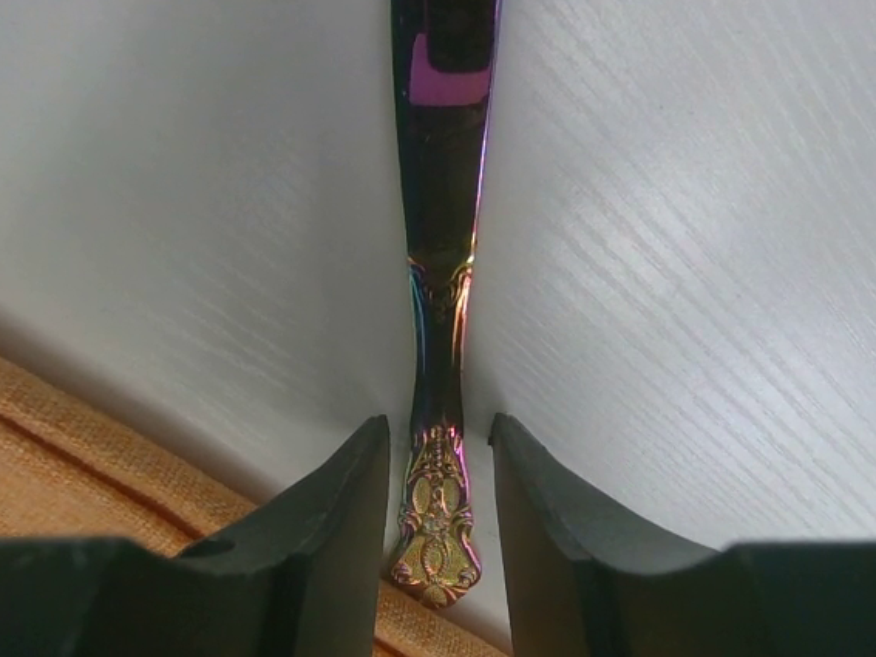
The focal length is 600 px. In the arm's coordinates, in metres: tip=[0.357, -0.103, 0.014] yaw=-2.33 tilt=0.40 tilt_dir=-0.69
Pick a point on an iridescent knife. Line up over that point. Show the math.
Iridescent knife: pixel (445, 19)
Going straight down, the gripper lands at: (444, 435)
Gap right in the picture: about 0.001 m
Gap up in the picture: about 0.092 m
Picture right, in the arm's axes = (cos(yaw), sin(yaw)) = (cos(-2.33), sin(-2.33)) = (-0.688, -0.725)
Picture up, in the arm's axes = (-sin(yaw), cos(yaw)) = (0.725, -0.688)
Move = gap right * picture right + gap up * picture up = 0.001 * (-0.688, -0.725) + 0.092 * (0.725, -0.688) = (0.066, -0.064) m
New position = tip + move = (0.357, -0.103) + (0.066, -0.064) = (0.423, -0.167) m
Length of the move = sqrt(0.066^2 + (-0.064)^2) = 0.092 m
Lined up already (within 0.02 m)? 0.092 >= 0.02, so no
